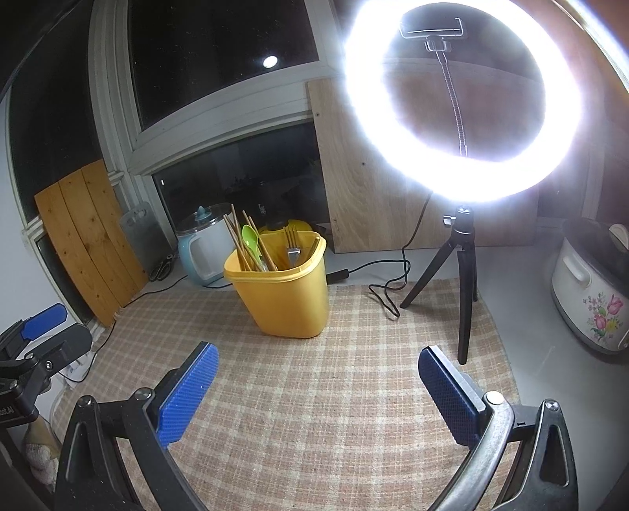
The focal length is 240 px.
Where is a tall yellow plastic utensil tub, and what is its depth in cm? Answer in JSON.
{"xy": [287, 302], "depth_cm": 32.8}
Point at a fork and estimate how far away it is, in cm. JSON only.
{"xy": [293, 249], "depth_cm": 39.1}
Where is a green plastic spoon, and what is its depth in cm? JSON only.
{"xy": [250, 236], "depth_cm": 38.7}
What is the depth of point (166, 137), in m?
0.511
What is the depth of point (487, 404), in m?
0.058
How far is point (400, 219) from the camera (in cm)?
51.0
